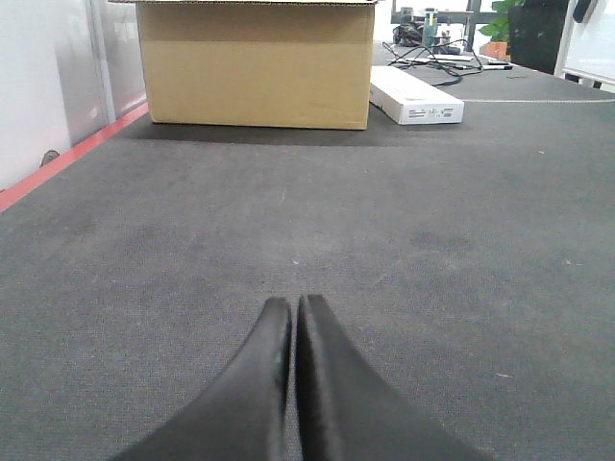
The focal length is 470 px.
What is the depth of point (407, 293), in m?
0.435
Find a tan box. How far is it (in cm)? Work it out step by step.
Position in the image: (261, 62)
Edges: (143, 64), (370, 64)
Apparent size = 370 − 143 = 227 px
Real size ≈ 44.6 cm
Depth = focal length × real size ÷ apparent size = 470 × 44.6 ÷ 227 = 92.3 cm
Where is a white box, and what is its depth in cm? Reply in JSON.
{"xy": [408, 100], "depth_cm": 104.8}
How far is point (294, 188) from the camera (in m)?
0.678
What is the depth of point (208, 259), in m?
0.485
